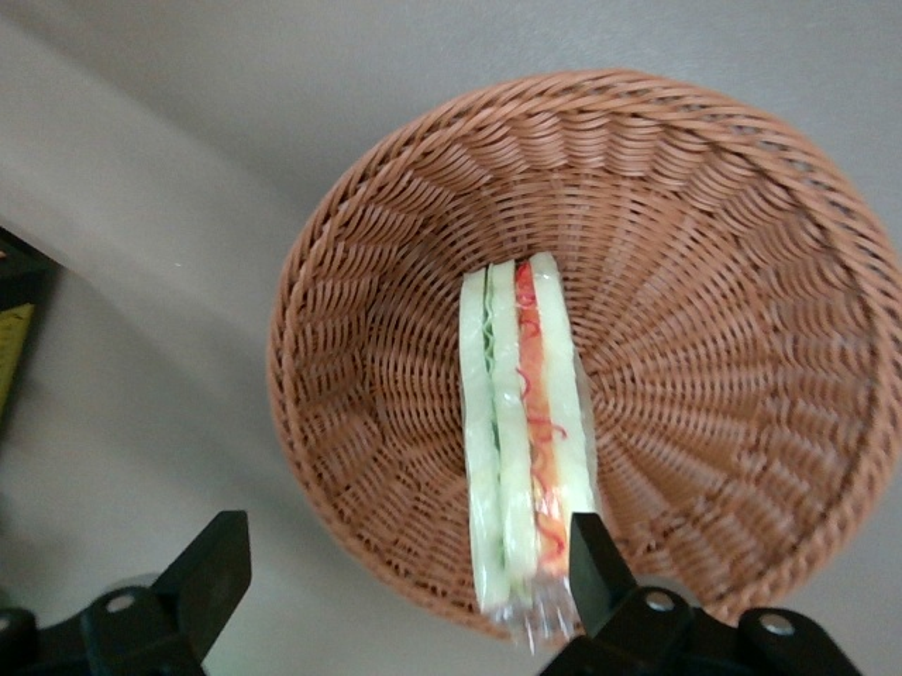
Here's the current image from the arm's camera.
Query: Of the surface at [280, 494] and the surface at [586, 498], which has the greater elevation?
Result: surface at [586, 498]
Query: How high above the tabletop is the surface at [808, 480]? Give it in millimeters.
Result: 38
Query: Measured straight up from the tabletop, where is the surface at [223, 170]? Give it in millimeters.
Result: 0
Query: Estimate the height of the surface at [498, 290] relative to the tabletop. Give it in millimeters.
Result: 36
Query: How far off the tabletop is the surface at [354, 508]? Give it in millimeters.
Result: 43
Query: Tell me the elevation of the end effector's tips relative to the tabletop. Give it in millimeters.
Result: 157
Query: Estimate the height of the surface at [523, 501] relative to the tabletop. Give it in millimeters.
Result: 108
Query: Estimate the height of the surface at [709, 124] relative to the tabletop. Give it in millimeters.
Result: 53
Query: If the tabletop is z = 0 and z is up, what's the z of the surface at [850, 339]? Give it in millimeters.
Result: 42
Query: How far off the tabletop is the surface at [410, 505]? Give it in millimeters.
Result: 21
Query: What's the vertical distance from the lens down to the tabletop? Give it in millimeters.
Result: 289
